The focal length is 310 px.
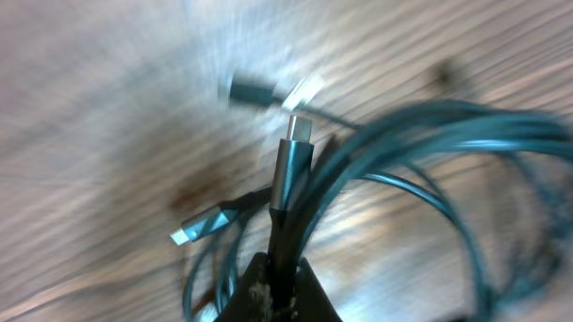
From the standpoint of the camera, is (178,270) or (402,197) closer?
(178,270)

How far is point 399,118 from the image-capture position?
0.176 metres

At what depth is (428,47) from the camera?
0.176m

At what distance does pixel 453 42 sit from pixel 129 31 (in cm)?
17.6

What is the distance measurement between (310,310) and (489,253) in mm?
190

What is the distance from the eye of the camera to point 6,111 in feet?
0.447

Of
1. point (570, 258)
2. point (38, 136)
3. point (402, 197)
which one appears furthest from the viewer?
point (570, 258)

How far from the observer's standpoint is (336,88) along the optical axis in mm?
167

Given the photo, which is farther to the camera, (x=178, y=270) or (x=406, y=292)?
(x=406, y=292)

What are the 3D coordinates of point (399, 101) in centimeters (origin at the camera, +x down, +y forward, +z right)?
(-3.4, 17.5, 6.4)

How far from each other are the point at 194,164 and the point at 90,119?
0.052 m

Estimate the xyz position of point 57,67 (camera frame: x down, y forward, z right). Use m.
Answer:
(-0.043, 0.139, -0.105)

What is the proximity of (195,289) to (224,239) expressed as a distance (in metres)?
0.031

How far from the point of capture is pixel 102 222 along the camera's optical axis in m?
0.149

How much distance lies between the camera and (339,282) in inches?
7.01

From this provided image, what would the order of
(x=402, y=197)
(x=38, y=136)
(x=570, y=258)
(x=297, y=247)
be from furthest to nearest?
1. (x=570, y=258)
2. (x=402, y=197)
3. (x=38, y=136)
4. (x=297, y=247)

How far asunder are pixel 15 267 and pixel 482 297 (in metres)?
0.267

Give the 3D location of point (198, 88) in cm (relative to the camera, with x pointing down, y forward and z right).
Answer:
(-3.6, 15.2, -4.4)

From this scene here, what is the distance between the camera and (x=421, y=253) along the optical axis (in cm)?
18.8

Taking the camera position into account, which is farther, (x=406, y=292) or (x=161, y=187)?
(x=406, y=292)

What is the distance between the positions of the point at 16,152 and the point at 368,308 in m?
0.202

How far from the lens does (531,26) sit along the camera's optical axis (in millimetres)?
189

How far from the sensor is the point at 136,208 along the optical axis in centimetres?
15.1
